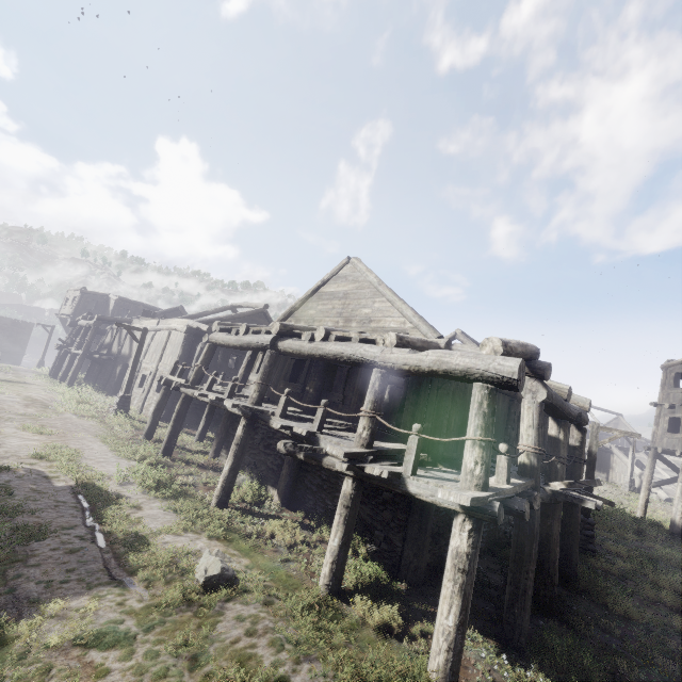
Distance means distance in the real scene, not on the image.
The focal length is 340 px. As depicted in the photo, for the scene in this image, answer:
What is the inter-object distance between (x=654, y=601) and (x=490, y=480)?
838 centimetres

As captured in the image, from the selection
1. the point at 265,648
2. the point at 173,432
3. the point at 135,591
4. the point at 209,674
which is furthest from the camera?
the point at 173,432

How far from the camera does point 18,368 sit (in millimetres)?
27484

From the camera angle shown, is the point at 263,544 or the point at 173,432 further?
the point at 173,432

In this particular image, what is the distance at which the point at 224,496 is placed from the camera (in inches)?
376

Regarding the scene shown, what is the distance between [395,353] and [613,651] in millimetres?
7389

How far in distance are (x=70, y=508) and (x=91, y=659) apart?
14.6 feet

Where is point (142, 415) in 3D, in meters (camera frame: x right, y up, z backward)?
(-10.85, -4.05, -18.62)

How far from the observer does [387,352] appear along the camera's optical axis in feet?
25.1

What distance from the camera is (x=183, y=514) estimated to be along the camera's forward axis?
8289 mm

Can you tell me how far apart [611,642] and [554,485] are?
3.30 m

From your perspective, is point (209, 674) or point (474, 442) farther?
point (474, 442)

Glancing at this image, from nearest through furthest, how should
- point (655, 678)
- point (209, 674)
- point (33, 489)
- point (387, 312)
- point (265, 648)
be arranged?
point (209, 674) → point (265, 648) → point (655, 678) → point (33, 489) → point (387, 312)

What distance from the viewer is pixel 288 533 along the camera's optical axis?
28.9 feet

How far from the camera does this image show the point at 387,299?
11.2 metres

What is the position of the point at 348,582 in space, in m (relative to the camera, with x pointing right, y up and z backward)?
(0.16, -4.98, -7.04)

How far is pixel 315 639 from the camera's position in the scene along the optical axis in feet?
16.7

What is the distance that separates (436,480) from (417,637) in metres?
2.78

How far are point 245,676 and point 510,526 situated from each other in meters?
11.2

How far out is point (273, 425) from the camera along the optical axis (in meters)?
8.38

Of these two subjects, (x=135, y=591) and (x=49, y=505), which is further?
(x=49, y=505)

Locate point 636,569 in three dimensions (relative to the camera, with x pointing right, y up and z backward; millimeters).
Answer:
(10481, -8101, -12086)

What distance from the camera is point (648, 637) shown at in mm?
7508
